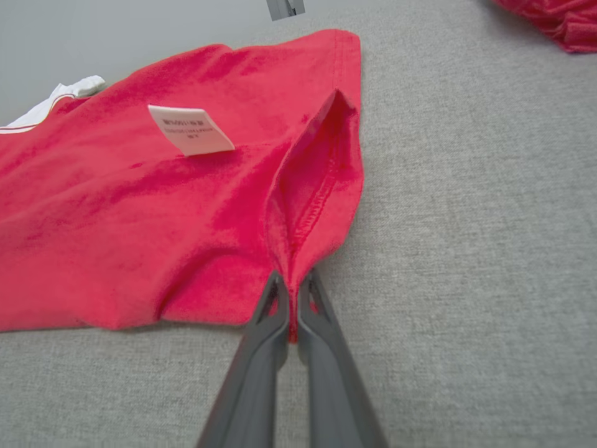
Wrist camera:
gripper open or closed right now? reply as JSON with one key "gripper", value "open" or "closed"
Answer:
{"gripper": "closed"}
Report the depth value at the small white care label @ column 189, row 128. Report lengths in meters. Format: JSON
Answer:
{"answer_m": 0.145}
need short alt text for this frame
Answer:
Gripper pinching red fabric on a grey surface
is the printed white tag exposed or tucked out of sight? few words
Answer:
exposed, lying on top
